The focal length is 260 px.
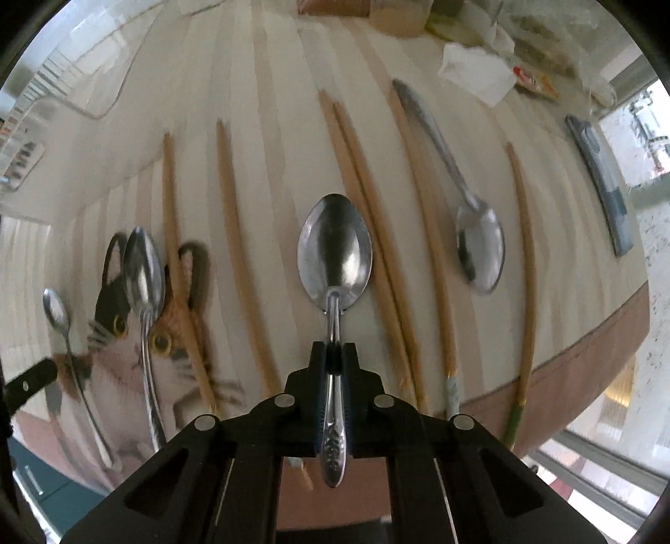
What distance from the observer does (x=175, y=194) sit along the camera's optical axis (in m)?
0.117

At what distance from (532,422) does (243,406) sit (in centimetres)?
17.2

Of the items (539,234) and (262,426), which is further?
(539,234)

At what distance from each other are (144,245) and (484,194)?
0.192 meters

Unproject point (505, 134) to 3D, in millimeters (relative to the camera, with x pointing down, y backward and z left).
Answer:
(-110, -130, -122)

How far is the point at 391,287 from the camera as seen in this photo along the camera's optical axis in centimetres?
11.9

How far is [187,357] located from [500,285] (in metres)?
0.167

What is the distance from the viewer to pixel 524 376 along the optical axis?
11.4 centimetres

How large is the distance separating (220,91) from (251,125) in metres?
0.050

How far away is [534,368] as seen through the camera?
11.5 centimetres

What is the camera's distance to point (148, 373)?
0.350 feet

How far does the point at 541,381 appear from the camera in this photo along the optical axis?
114mm

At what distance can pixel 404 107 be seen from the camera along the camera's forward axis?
128 mm

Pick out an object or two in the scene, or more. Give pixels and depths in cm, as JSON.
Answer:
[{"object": "oval steel spoon", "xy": [335, 255], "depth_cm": 11.6}]

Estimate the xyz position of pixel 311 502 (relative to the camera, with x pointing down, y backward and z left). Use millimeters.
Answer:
(114, -102, 13)

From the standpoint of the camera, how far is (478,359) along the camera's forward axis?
0.115m

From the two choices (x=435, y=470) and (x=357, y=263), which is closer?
(x=435, y=470)
